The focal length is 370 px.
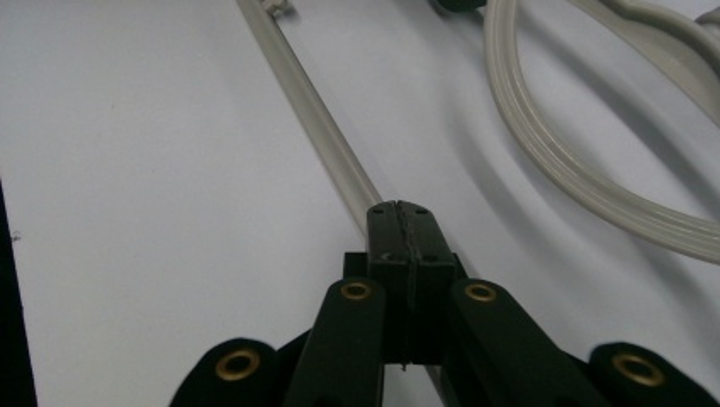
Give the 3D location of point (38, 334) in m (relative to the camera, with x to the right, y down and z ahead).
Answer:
(-0.089, 0.037, 0.101)

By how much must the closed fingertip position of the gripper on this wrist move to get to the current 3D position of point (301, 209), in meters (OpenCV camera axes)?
(-0.027, -0.005, 0.004)

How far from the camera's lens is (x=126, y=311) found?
0.337 ft

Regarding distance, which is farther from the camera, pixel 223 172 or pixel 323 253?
pixel 223 172

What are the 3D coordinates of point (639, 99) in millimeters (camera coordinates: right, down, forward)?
(98, -36, 128)

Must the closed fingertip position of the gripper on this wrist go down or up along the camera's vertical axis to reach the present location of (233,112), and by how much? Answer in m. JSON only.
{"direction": "up", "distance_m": 0.041}

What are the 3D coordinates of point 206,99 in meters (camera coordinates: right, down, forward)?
(-0.061, -0.041, 0.146)

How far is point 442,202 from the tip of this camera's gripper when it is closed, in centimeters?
1.8

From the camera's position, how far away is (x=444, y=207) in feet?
0.37

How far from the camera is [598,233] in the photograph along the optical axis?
104mm

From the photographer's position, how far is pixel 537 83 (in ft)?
0.46

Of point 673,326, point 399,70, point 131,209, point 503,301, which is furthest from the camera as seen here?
point 399,70

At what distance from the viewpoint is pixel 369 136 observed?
0.14 m

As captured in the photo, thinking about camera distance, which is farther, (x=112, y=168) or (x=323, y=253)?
(x=112, y=168)

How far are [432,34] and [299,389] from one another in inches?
5.94

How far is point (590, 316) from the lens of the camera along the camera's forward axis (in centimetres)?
9.4

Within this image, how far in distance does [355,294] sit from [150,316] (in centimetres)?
6.6

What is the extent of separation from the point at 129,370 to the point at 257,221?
0.168ft

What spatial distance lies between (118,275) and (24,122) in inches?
3.89

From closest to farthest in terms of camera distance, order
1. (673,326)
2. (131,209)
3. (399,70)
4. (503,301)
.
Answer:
(503,301), (673,326), (131,209), (399,70)

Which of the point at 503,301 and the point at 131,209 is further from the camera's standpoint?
the point at 131,209

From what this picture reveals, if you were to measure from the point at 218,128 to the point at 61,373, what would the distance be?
0.09m

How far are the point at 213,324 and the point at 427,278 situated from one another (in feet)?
0.20

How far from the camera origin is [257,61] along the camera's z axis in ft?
0.52

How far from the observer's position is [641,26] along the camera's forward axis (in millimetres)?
139

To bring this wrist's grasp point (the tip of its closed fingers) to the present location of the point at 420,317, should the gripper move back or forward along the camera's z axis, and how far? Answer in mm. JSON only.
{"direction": "back", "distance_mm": 38}

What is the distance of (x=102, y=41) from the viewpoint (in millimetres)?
171
